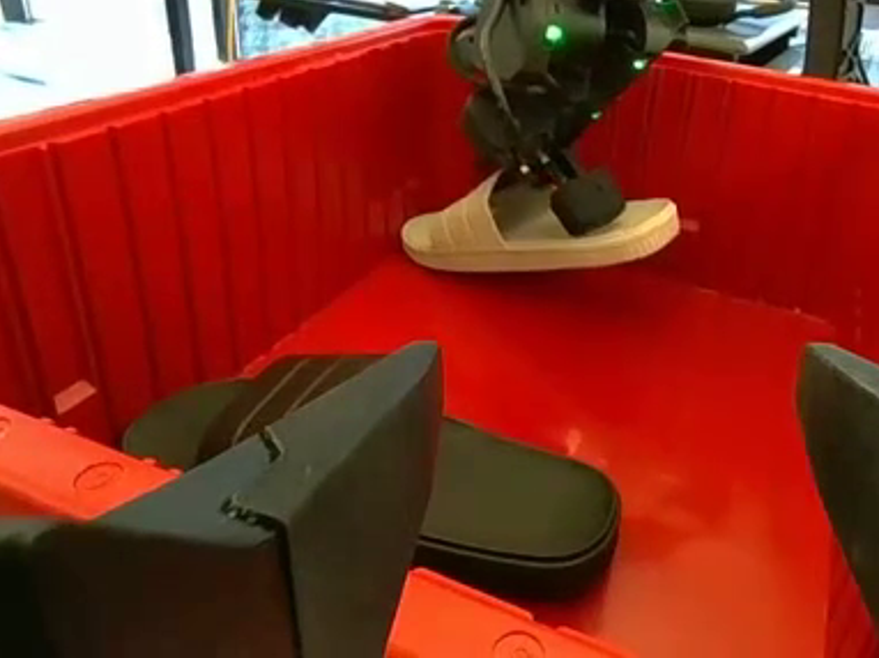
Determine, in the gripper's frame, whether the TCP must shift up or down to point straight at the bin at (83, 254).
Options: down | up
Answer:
down
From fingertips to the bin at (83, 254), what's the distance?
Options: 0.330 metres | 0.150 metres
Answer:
0.330 metres
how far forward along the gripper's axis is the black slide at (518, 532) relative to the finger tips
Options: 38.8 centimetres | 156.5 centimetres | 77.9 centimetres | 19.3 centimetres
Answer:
19.3 centimetres
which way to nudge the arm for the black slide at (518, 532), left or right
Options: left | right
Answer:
left
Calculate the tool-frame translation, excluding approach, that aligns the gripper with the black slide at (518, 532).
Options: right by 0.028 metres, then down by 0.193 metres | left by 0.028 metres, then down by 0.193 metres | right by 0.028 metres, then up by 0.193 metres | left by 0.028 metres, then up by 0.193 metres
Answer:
left by 0.028 metres, then down by 0.193 metres
